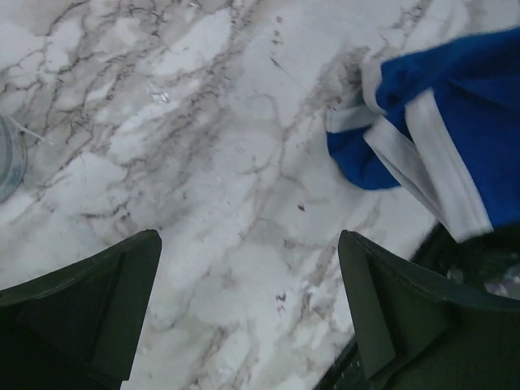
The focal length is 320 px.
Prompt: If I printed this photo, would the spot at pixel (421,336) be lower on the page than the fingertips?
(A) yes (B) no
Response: A

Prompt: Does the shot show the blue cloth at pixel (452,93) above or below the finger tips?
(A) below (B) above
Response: B

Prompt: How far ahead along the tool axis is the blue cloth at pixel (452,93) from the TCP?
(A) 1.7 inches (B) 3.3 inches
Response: B

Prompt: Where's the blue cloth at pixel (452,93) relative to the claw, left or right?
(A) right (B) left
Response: A

